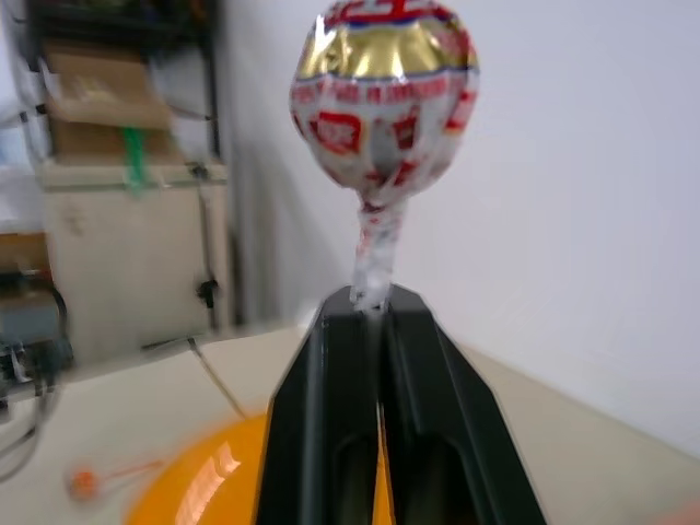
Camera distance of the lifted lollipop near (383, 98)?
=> 7.0 cm from the camera.
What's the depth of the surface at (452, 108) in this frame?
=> Estimated at 7.3 cm.
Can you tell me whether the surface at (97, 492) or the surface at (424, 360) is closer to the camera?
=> the surface at (424, 360)
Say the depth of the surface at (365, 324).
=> That's 7.3 cm.
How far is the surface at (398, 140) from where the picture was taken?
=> Depth: 7.2 cm.
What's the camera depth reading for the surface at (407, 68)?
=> It's about 7.0 cm away.
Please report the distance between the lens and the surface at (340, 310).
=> Approximately 7.7 cm.
